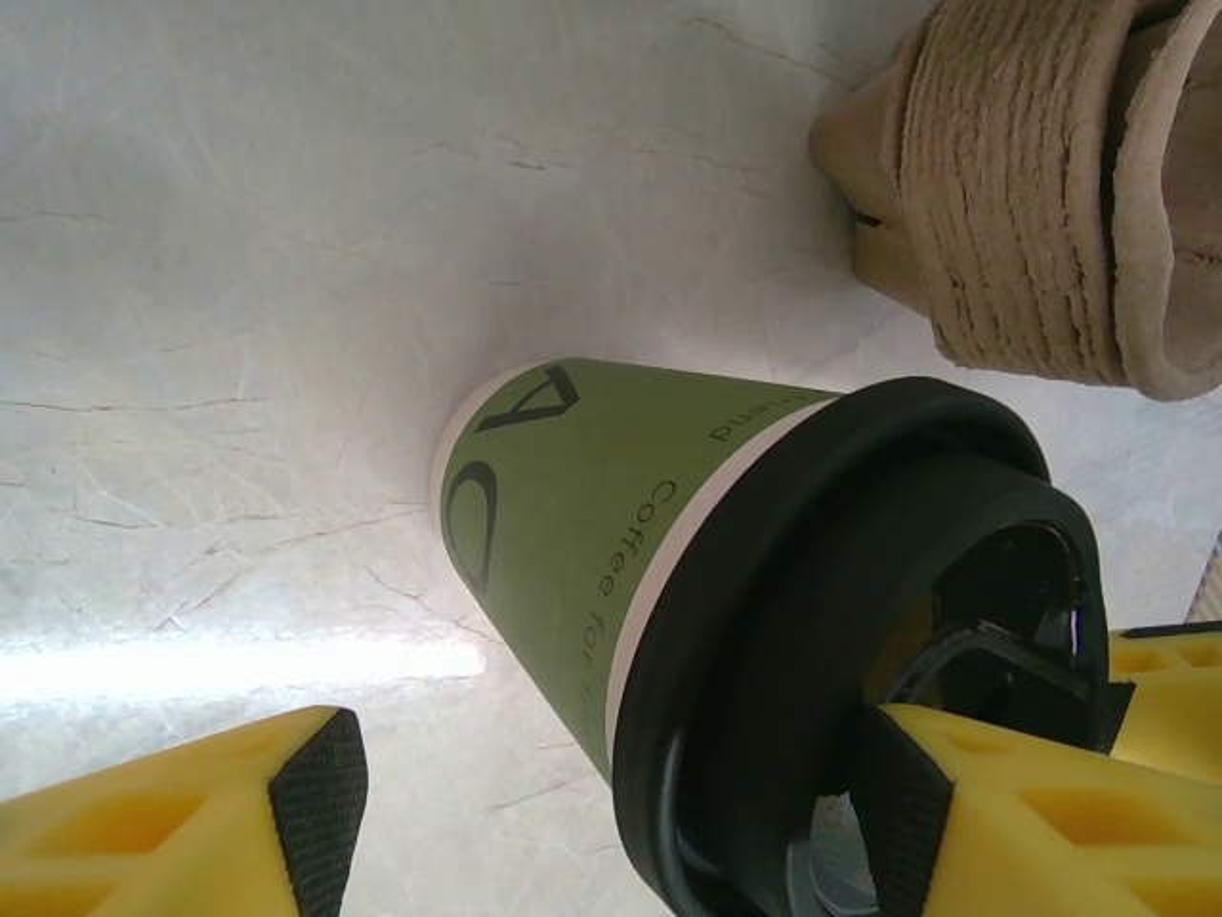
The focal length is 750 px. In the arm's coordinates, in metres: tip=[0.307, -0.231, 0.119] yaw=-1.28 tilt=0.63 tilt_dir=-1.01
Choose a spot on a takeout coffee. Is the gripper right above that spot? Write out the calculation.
Takeout coffee: at (611, 516)
Spot straight below the gripper: (606, 744)
Error right in the image ≈ 0.015 m
Error up in the image ≈ 0.021 m
Image right, in the arm's axes = (cos(yaw), sin(yaw)) = (cos(-1.28), sin(-1.28)) = (0.287, -0.958)
Image up, in the arm's axes = (-sin(yaw), cos(yaw)) = (0.958, 0.287)
Move = error right × image right + error up × image up = 0.015 × (0.287, -0.958) + 0.021 × (0.958, 0.287) = (0.024, -0.008) m
New position = tip + move = (0.307, -0.231) + (0.024, -0.008) = (0.331, -0.239) m
Length of the move = √(0.024² + (-0.008)²) = 0.025 m
Lined up (within 0.02 m)? 0.025 ≥ 0.02, so no
